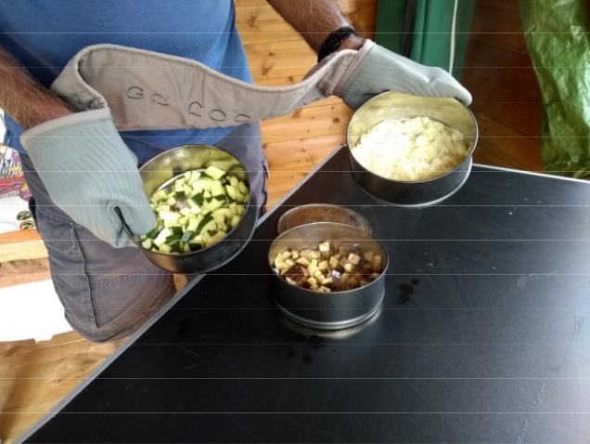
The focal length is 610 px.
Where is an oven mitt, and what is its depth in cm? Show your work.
Pixel: (225, 96)
Edge pixels: (55, 88), (459, 84)
Size in the image = sqrt((459 - 55)^2 + (88 - 84)^2) = 404 px
Real size: about 51.0 cm
Distance from the camera = focal length * real size / size in the image = 610 * 51.0 / 404 = 77.0 cm
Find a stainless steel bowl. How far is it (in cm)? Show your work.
Pixel: (411, 110)
Edge pixels: (365, 191), (460, 102)
Size in the image = sqrt((460 - 365)^2 + (191 - 102)^2) = 130 px
Real size: about 19.3 cm
Distance from the camera = focal length * real size / size in the image = 610 * 19.3 / 130 = 90.6 cm
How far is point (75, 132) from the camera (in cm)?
74.3
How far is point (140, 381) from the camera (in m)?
0.77
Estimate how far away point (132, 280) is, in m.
1.02
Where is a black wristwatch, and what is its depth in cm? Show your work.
Pixel: (335, 41)
Edge pixels: (317, 57), (352, 27)
Size in the image = sqrt((352 - 317)^2 + (57 - 27)^2) = 46 px
Real size: about 6.8 cm
Distance from the camera = focal length * real size / size in the image = 610 * 6.8 / 46 = 90.2 cm
